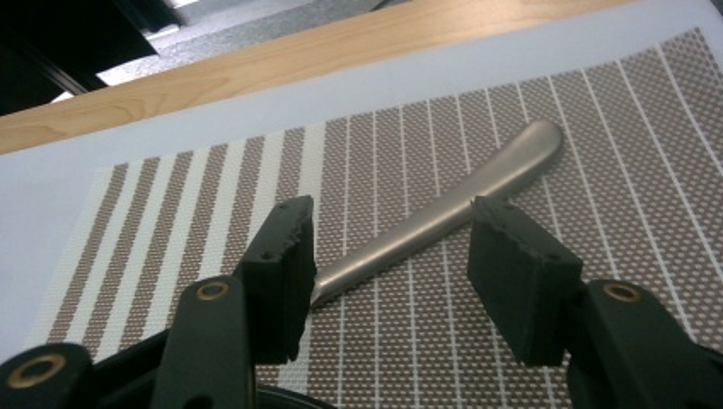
Please determine whether the tabletop at (171, 84) is closer to the camera than the brushed metal handle at (444, 212). True or false?
False

quick q: pixel (519, 297) farther from cam than the mat at (597, 186)? True or false?
False

I'd like the distance from the camera to pixel (220, 97).
Measured from the camera, pixel (220, 97) is 25.7 centimetres away.

What is the depth value of pixel (162, 103)?
The distance from the camera to pixel (162, 103) is 27.7 centimetres.

closer to camera: pixel (476, 314) or pixel (60, 79)?
Weighing pixel (476, 314) against pixel (60, 79) for camera distance, the nearer is pixel (476, 314).

